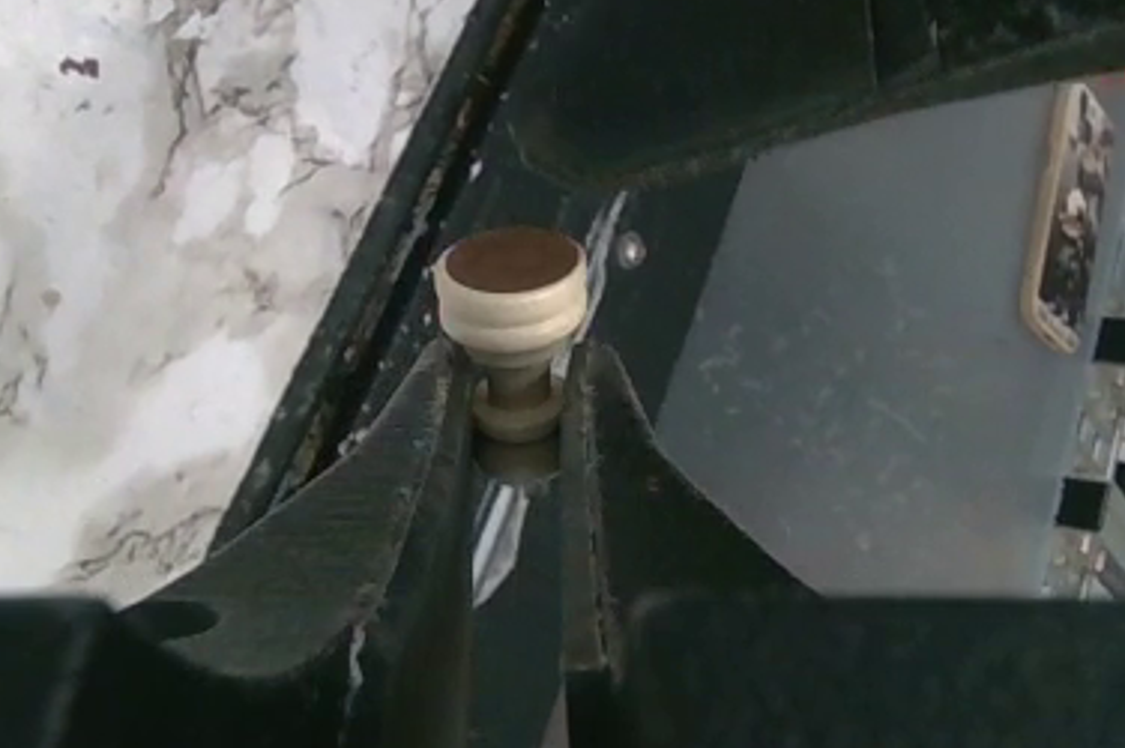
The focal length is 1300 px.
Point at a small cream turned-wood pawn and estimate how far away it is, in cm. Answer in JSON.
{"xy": [507, 279], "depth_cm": 13.4}
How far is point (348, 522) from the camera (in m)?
0.09
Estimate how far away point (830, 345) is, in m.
0.56
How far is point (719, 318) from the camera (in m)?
0.49
